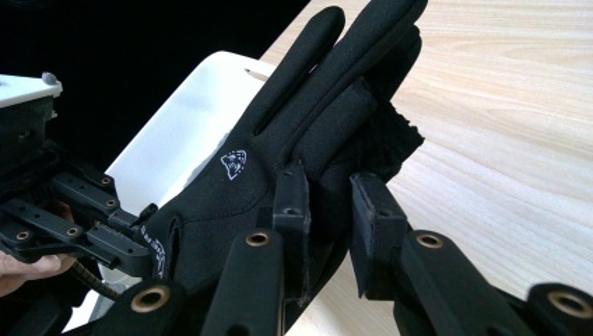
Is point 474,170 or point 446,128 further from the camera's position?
point 446,128

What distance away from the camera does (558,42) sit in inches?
11.01

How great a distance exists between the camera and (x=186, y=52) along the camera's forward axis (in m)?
0.773

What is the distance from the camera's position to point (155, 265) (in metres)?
0.174

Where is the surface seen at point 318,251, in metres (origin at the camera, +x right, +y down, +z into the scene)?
(0.007, 0.027, 0.099)

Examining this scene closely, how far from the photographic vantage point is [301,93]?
0.106 meters

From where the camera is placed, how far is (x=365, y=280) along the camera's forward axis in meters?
0.078

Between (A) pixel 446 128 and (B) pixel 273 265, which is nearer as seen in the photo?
(B) pixel 273 265

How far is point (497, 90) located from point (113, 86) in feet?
2.613

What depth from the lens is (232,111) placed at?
482 millimetres

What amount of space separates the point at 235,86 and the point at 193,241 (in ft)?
1.189

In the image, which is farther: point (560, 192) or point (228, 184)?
point (560, 192)

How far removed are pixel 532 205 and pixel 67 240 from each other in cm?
31.5

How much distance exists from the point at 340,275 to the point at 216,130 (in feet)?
1.000

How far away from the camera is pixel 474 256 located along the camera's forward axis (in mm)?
230

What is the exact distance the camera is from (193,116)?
17.73 inches

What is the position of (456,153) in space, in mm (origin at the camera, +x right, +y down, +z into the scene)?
(147, -13, 277)

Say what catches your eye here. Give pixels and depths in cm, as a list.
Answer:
- glove [280, 140]: 10.8 cm
